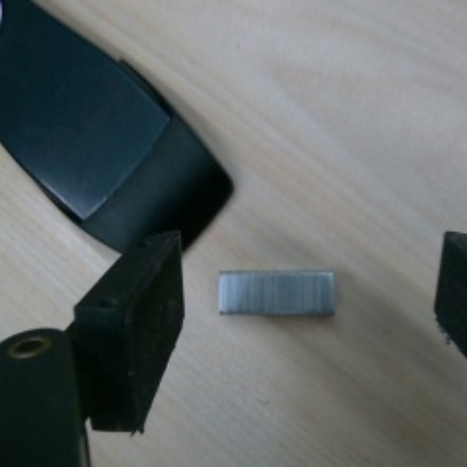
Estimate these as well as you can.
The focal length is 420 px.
The length of the grey staple strip is about 3 cm.
